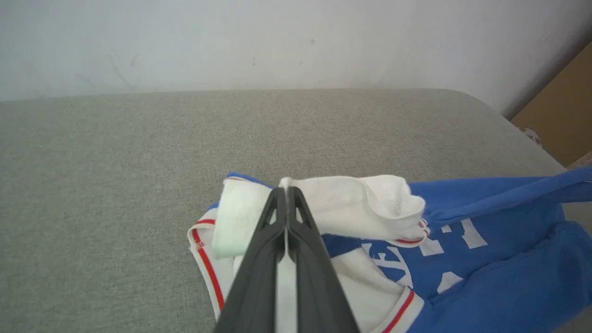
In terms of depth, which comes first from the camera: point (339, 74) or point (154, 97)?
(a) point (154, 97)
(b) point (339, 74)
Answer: (a) point (154, 97)
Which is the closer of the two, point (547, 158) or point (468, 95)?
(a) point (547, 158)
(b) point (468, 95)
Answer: (a) point (547, 158)
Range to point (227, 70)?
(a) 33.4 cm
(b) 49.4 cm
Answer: (b) 49.4 cm
